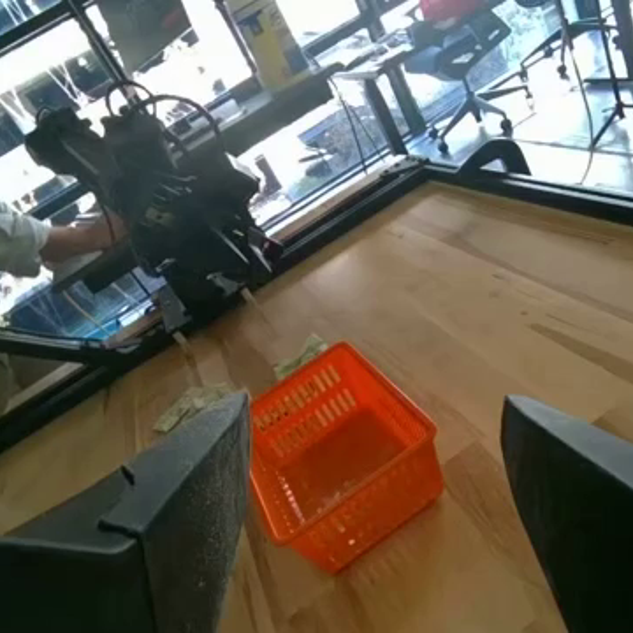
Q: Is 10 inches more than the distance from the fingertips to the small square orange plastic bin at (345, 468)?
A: nope
